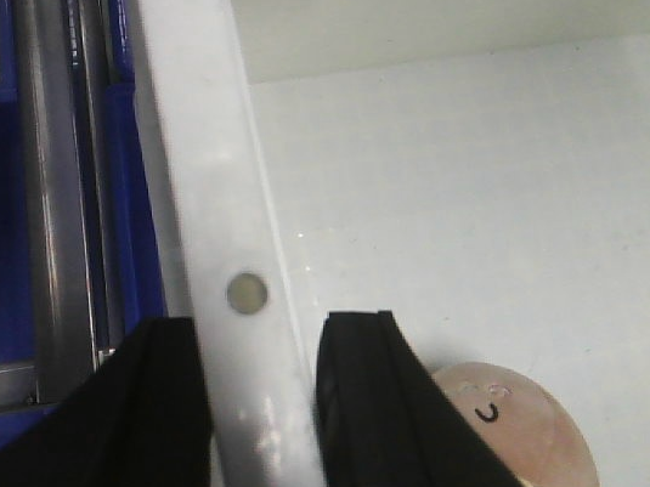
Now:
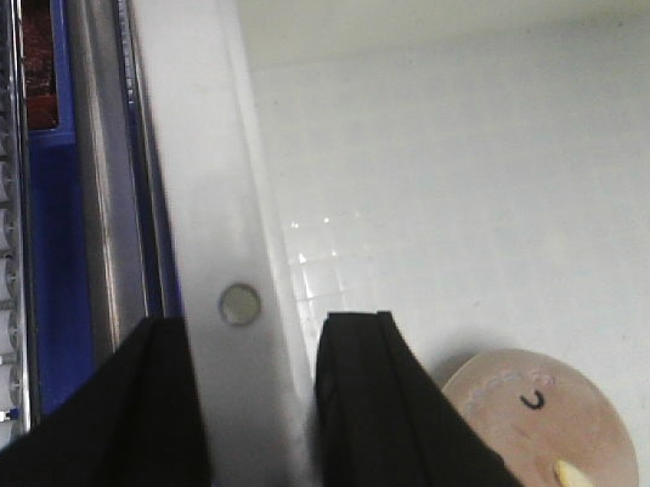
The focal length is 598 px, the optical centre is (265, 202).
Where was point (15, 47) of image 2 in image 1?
out of view
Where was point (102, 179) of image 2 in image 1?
[43, 129]
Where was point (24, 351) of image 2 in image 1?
out of view
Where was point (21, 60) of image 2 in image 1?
out of view
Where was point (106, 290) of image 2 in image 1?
[45, 239]
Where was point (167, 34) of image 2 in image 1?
moved
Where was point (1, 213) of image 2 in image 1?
out of view
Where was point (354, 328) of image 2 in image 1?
on the gripper
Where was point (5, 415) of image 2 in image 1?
out of view
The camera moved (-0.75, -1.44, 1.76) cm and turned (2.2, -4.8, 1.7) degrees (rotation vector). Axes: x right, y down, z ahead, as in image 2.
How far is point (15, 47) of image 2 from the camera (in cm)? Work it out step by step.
Match in image 1: out of view, so can't triangulate
Estimated depth ≈ 47.9 cm
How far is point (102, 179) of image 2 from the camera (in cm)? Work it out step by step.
Match in image 1: (43, 129)
Lens distortion: small
Without the rotation = (43, 129) rotated by (-2.2, 4.8, -1.7) degrees = (97, 160)
Shift in y = 160 - 179 = -19 px
Pixels from centre = 160 - 202 = -42 px
Depth = (focal length × move down - pixels from centre × move ahead) / shift = (598 × (-1.44) - (-42) × 1.76) / (-19) = (-861.12 - (-73.92)) / (-19) = -787.2 / (-19) = 41.4 cm
